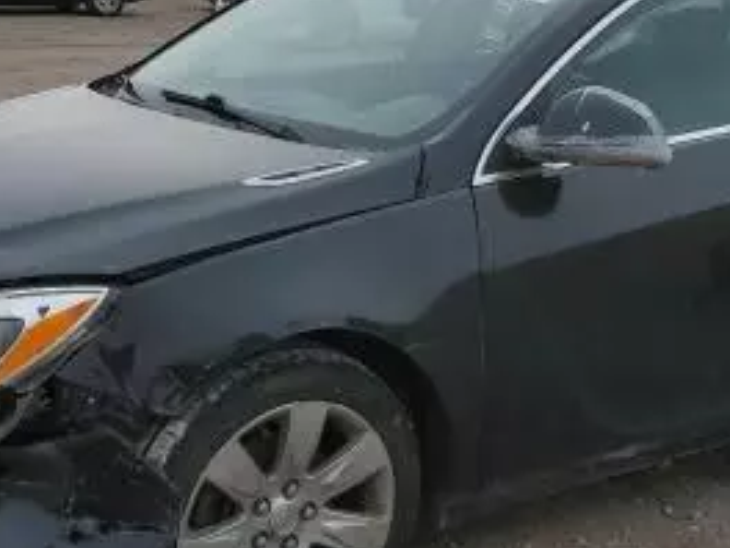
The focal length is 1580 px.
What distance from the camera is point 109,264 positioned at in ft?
10.1

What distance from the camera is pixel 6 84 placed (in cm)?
1482

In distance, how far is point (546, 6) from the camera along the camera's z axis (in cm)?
392

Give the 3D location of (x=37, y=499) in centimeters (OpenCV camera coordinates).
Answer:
(-61, 42, 295)

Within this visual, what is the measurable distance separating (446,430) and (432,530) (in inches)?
10.2

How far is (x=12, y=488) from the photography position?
116 inches

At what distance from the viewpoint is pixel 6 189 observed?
344 centimetres

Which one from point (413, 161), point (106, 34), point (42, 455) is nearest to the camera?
point (42, 455)

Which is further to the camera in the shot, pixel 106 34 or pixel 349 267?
pixel 106 34

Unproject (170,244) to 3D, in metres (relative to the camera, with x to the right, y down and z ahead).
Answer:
(-0.39, -0.06, 3.15)

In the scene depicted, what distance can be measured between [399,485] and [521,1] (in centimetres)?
132

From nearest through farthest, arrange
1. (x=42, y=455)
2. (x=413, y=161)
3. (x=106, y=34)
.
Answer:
(x=42, y=455) → (x=413, y=161) → (x=106, y=34)

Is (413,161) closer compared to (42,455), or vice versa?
(42,455)

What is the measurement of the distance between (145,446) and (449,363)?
77 centimetres

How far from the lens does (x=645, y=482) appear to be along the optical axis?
14.9 feet

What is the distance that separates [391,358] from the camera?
3423 mm

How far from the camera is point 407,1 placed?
4.28 m

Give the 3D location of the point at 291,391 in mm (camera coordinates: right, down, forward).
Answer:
(-150, 240, 3215)

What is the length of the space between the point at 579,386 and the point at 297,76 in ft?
3.67

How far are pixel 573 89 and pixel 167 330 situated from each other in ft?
3.94

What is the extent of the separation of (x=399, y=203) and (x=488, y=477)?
0.69 m

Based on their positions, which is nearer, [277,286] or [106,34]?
[277,286]

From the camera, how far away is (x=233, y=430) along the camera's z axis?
315cm
